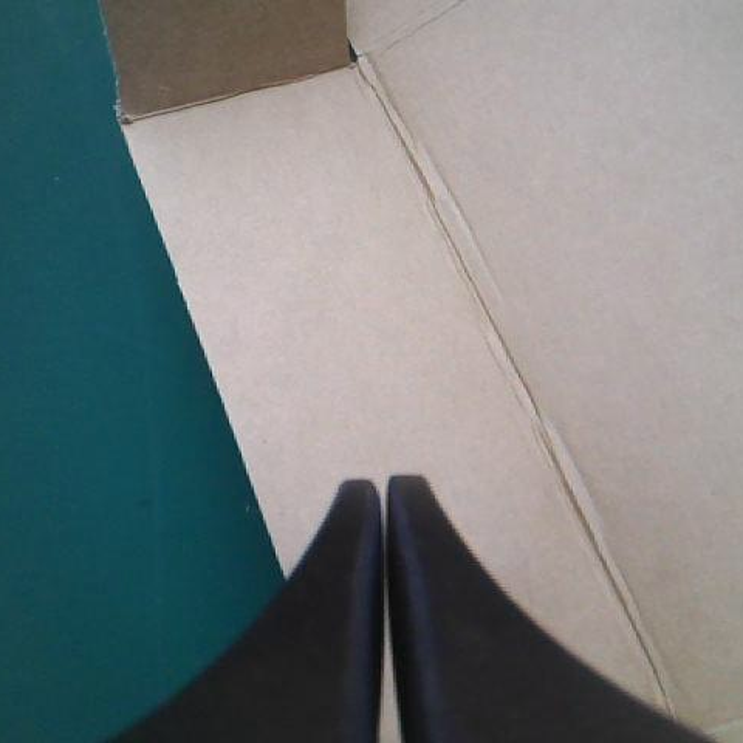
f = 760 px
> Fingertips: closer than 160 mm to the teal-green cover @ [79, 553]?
No.
